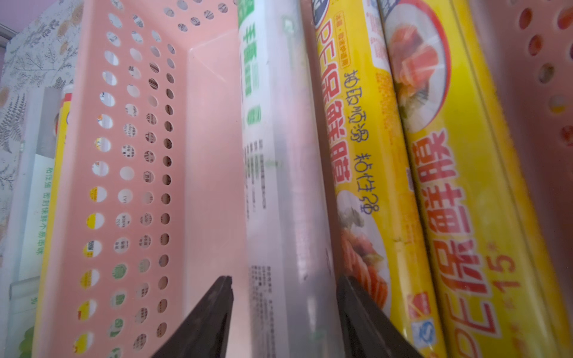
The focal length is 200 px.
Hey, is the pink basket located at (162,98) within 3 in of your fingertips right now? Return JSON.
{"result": false}
